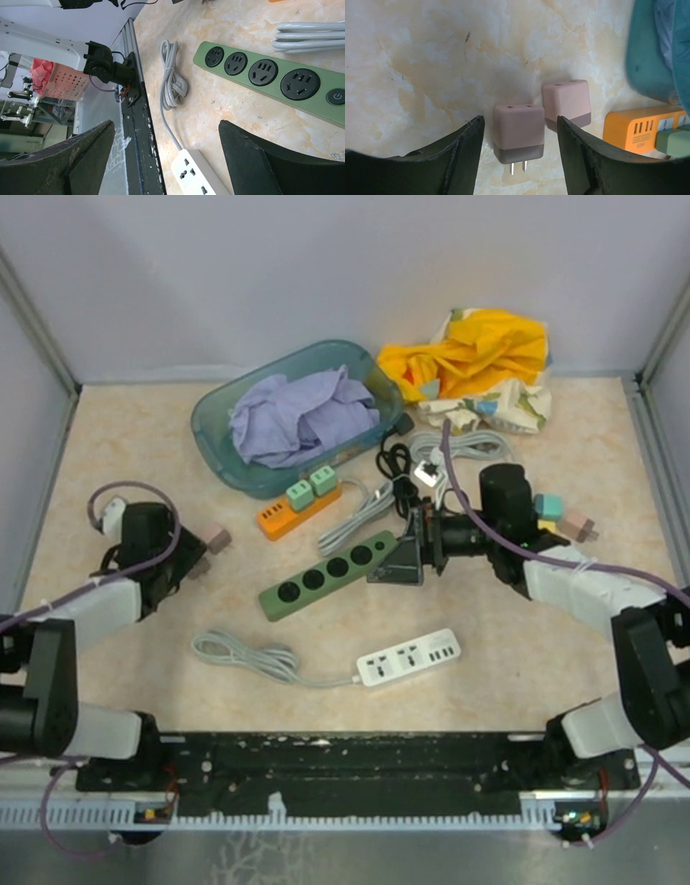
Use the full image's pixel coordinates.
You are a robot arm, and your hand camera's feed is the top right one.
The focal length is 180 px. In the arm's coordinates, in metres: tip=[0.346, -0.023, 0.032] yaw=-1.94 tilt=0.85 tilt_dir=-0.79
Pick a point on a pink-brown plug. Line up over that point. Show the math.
Pink-brown plug: pixel (518, 128)
Going straight down, the gripper lands at: (520, 120)
Error right in the picture ≈ -0.006 m
Error up in the picture ≈ -0.004 m
Picture right, in the arm's axes = (cos(yaw), sin(yaw)) = (cos(-1.94), sin(-1.94)) = (-0.361, -0.933)
Picture up, in the arm's axes = (-sin(yaw), cos(yaw)) = (0.933, -0.361)
Move = error right · picture right + error up · picture up = -0.006 · (-0.361, -0.933) + (-0.004) · (0.933, -0.361) = (-0.002, 0.007) m
Goal = tip + move = (0.346, -0.023) + (-0.002, 0.007) = (0.344, -0.016) m
Length of the move = √((-0.002)² + 0.007²) = 0.007 m
Lined up already (within 0.02 m)? 0.007 < 0.02, so yes
